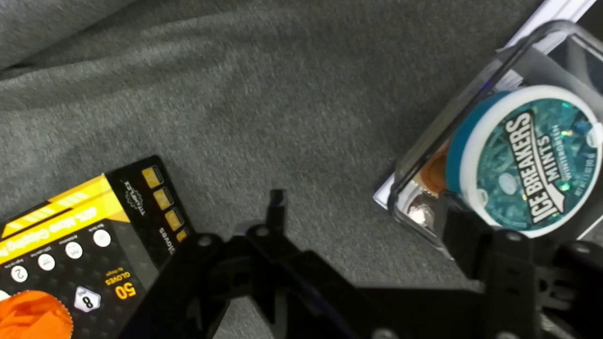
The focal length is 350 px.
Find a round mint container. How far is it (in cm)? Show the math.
Position in the image: (524, 159)
Opposite edges: (472, 111), (584, 201)
Span in pixels = sqrt((584 - 472)**2 + (201 - 111)**2) = 144 px
Real span ~ 7.4 cm
Depth = focal length * real span / span in pixels = 350 * 7.4 / 144 = 18.0 cm
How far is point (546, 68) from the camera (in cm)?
17.7
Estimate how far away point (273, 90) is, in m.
0.241
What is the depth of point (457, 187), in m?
0.174
